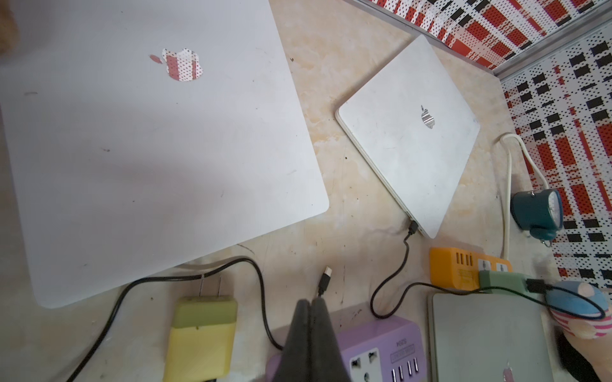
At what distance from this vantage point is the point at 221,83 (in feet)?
0.65

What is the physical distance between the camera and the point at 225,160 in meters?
0.19

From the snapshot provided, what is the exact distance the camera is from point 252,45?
22.4 cm

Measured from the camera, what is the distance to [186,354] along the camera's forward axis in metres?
0.14

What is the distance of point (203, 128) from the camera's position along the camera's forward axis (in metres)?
0.18

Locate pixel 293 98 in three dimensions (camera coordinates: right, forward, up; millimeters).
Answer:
(-16, 234, 93)

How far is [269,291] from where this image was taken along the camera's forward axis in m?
0.19

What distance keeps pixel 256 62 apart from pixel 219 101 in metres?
0.06

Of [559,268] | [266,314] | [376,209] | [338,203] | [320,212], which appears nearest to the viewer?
[266,314]

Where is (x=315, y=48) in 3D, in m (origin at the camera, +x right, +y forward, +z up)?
(0.009, 0.286, 0.175)

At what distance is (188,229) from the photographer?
16.3 cm

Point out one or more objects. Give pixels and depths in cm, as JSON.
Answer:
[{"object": "purple power strip", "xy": [380, 347], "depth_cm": 19.9}, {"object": "yellow charger", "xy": [202, 333], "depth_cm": 14.3}, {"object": "green charger", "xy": [499, 281], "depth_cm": 27.4}, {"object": "orange power strip", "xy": [453, 268], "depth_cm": 27.6}, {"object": "white laptop", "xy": [410, 132], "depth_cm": 32.1}]

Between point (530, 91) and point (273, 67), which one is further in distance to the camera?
point (530, 91)

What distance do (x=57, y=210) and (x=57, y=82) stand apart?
82mm

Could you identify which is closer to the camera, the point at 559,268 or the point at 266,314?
the point at 266,314

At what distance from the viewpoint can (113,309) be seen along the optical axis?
0.473 ft

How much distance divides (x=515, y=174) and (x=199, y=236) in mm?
670

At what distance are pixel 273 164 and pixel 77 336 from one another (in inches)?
6.74
